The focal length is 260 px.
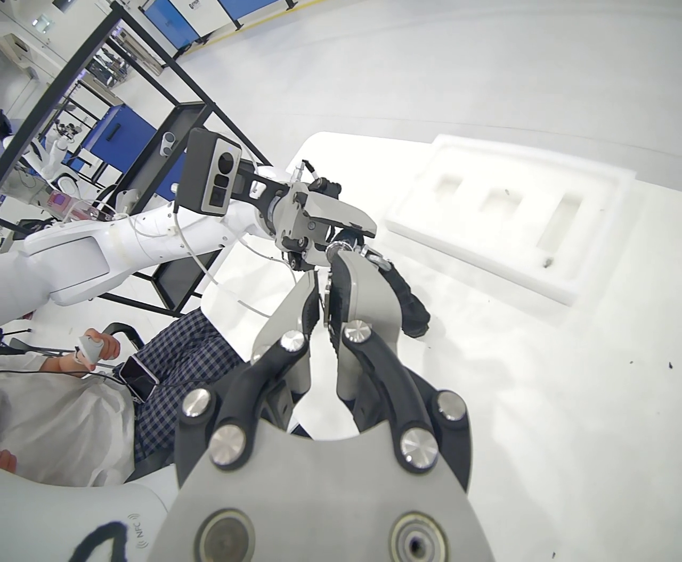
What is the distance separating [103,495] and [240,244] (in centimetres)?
55.2

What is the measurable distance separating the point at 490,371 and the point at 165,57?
1.086 m

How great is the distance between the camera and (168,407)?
25.30 inches

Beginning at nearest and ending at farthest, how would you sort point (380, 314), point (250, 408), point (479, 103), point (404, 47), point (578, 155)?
point (250, 408)
point (380, 314)
point (578, 155)
point (479, 103)
point (404, 47)

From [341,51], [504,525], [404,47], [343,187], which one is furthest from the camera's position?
[341,51]

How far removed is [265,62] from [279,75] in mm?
530

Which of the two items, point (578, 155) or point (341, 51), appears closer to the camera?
point (578, 155)

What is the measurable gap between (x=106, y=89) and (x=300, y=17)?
11.845ft

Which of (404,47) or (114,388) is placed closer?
(114,388)

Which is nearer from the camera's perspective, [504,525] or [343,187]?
[504,525]

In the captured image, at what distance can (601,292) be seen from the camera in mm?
306

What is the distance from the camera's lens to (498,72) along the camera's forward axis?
1166mm

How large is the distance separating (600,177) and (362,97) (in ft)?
5.243

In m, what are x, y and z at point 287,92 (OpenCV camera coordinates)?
(-0.369, -1.487, 2.071)

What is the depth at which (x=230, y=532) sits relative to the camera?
43mm

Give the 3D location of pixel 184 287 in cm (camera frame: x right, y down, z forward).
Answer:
(-61.5, 7.3, 104.6)

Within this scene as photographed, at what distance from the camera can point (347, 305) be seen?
0.337ft

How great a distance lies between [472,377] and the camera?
0.345 m

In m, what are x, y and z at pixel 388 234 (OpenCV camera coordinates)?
(0.109, -0.069, 0.494)

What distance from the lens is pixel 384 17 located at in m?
1.836

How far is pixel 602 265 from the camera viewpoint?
0.314 meters

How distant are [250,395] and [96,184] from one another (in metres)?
3.593

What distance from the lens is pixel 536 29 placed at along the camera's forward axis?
114.7 cm
